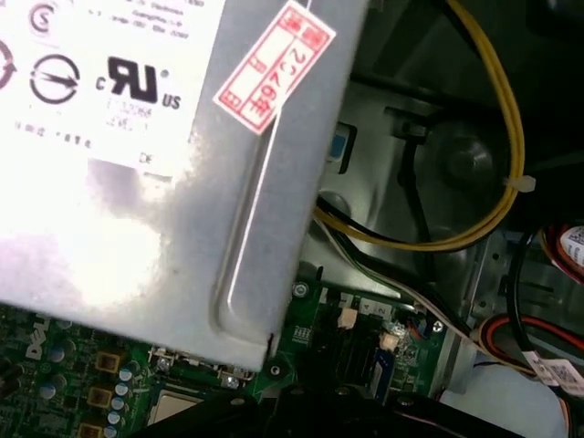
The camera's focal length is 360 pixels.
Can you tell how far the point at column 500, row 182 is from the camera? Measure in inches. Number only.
7.7
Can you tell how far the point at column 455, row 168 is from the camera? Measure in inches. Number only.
7.7
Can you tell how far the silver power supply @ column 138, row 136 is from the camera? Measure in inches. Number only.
1.7
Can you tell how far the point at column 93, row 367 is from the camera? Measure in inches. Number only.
7.2
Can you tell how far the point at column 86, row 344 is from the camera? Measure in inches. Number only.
7.2
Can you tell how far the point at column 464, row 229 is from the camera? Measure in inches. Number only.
7.7
